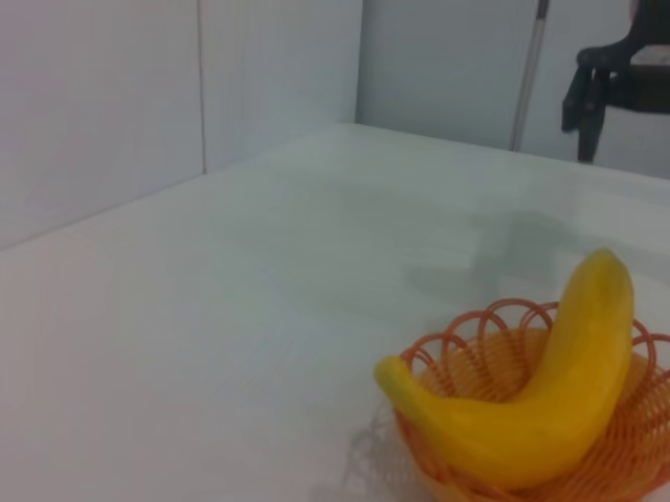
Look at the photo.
Does the camera see the basket near [471, 361] at a greater distance than the banana near [545, 402]? -> yes
Which has the lower depth value, pixel [125, 358] or pixel [568, 253]? -> pixel [125, 358]
Is pixel [514, 32] further back in the scene than pixel [586, 364]? -> yes
